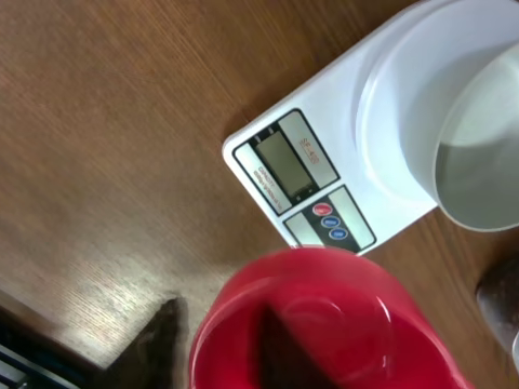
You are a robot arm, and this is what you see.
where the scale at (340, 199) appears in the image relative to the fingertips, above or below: Above
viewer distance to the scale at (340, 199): 0.275 metres
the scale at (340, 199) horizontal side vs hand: Right
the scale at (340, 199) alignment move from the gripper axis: 0.091 metres right and 0.052 metres down
